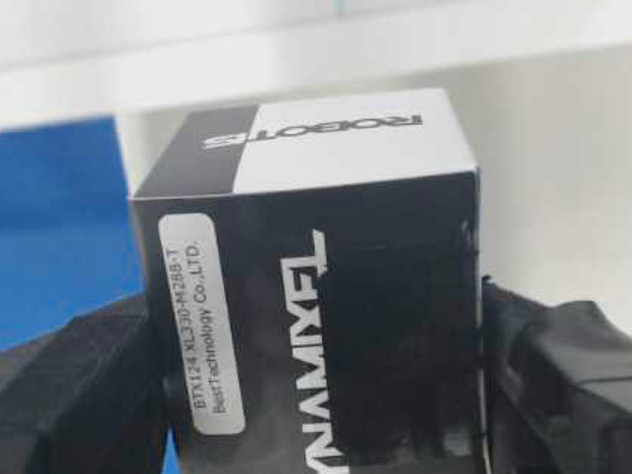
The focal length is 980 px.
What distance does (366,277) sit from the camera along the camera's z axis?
0.116m

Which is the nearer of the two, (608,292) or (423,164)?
(423,164)

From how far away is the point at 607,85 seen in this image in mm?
324

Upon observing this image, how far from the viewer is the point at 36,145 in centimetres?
35.3

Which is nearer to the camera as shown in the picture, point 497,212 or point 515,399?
point 515,399

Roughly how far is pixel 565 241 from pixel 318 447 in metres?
0.233

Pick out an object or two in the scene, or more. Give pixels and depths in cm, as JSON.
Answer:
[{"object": "glossy white tray", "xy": [622, 172], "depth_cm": 33.2}, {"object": "black box", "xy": [312, 354], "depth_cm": 12.0}]

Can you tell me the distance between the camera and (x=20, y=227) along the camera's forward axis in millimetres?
364

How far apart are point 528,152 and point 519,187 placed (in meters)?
0.012

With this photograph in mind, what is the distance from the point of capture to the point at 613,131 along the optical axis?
32.9 centimetres

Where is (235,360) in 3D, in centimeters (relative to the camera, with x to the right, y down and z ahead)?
(-1.0, 1.5, 12.1)

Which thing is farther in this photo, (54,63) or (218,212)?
(54,63)

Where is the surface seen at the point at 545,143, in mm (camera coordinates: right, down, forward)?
(77, -31, 332)

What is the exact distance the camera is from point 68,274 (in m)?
0.367

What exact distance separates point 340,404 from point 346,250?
2.1 cm

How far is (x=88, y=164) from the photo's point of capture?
1.158 feet

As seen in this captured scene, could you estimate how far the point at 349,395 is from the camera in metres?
0.122

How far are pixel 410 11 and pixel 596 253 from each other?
5.34 inches
